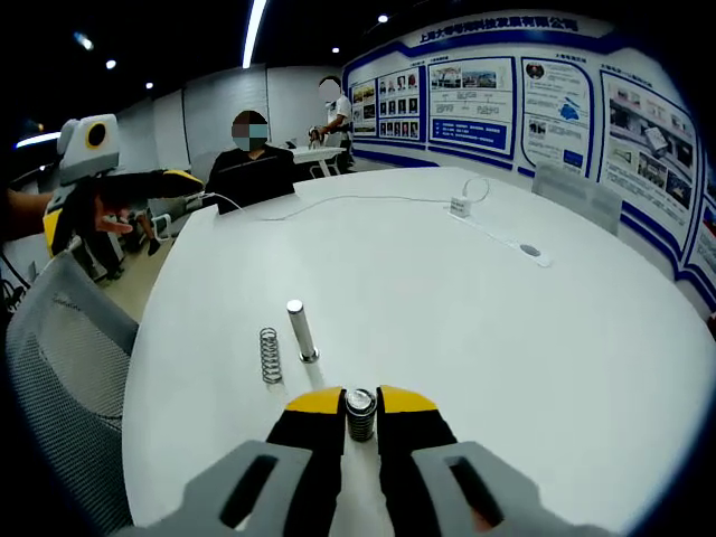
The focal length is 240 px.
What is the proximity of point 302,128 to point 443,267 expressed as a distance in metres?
4.830

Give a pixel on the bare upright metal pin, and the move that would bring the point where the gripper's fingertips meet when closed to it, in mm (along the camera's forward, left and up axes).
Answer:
[300, 330], offset (38, 48, 23)

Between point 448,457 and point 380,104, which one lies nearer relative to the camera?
point 448,457

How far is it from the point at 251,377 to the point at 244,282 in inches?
5.84

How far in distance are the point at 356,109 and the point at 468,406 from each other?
15.296 feet

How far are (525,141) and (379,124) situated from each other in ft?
7.875

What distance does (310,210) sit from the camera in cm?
49.1

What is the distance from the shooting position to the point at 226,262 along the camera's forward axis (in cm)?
32.7

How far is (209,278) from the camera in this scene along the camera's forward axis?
0.292 metres

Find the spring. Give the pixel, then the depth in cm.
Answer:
(267, 356), 18.4 cm

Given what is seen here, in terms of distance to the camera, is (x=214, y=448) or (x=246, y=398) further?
(x=246, y=398)

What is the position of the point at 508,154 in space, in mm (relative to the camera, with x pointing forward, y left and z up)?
(1655, -1354, 1133)

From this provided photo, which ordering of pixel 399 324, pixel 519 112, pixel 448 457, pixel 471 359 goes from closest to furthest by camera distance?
pixel 448 457, pixel 471 359, pixel 399 324, pixel 519 112

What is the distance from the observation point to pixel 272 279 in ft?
0.934

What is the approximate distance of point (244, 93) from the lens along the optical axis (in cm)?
299.1

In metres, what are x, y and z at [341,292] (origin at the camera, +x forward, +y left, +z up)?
(0.258, 0.022, -0.017)

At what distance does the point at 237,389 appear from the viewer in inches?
6.20

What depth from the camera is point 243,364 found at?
17.9 cm

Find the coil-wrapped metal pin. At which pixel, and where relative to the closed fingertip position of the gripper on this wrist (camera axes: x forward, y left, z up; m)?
(361, 414), offset (-0.024, 0.004, -0.005)

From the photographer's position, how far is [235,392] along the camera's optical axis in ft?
0.510
